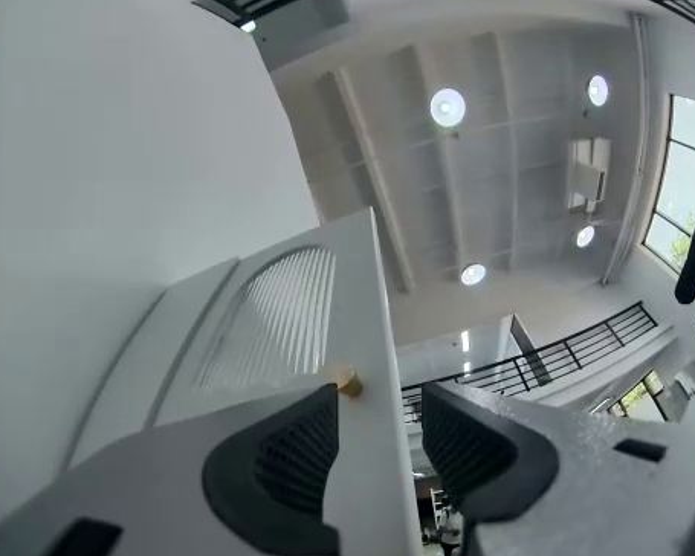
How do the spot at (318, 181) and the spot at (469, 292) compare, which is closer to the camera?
the spot at (318, 181)

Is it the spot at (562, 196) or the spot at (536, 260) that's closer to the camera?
the spot at (562, 196)

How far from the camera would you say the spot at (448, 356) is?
6.08 metres

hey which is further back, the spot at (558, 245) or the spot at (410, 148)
the spot at (558, 245)

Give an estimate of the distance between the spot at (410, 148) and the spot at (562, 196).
4.00 metres

